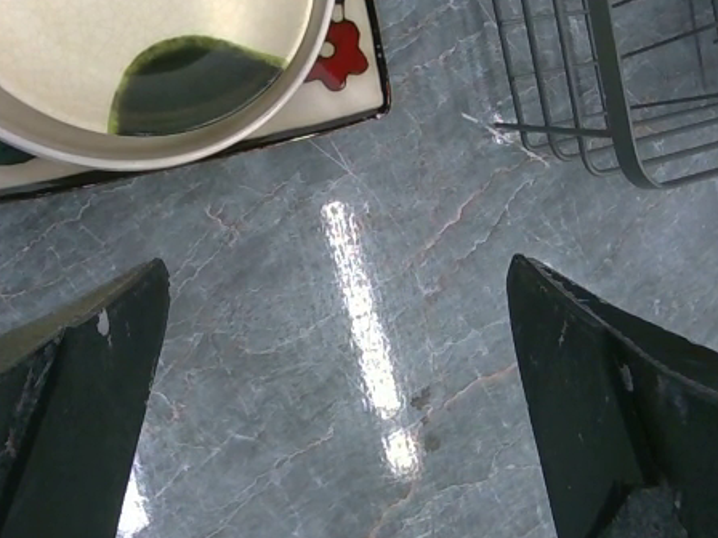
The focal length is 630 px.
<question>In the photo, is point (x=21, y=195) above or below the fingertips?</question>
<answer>above</answer>
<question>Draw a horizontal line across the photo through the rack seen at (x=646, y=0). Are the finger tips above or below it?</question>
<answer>below</answer>
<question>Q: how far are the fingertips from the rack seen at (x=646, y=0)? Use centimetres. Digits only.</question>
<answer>35.9</answer>
